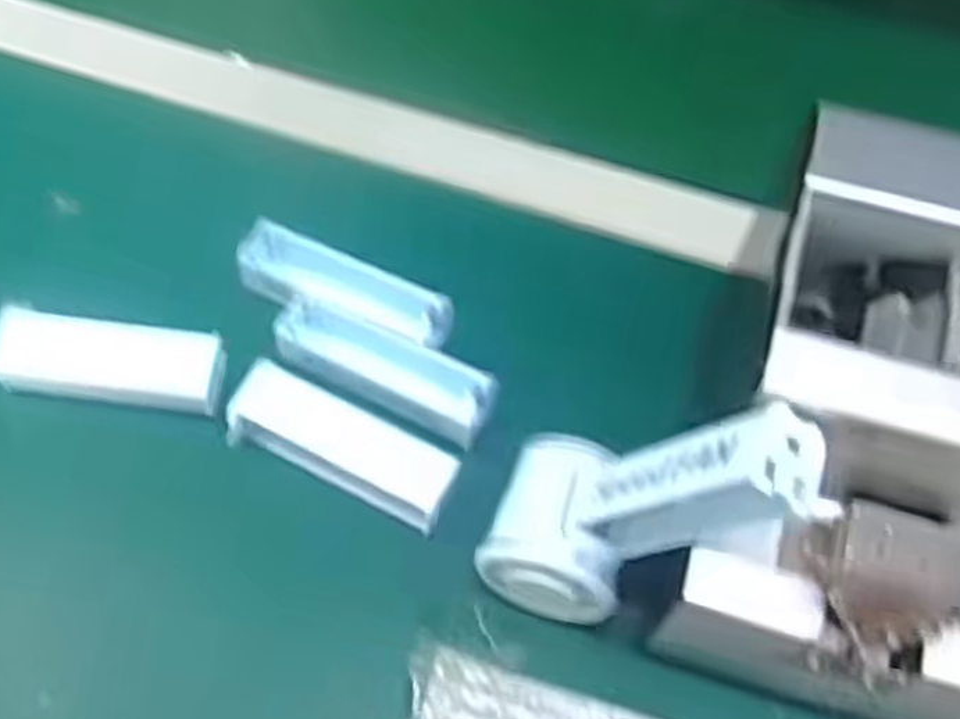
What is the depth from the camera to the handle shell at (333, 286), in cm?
50.2
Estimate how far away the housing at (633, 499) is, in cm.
39.5
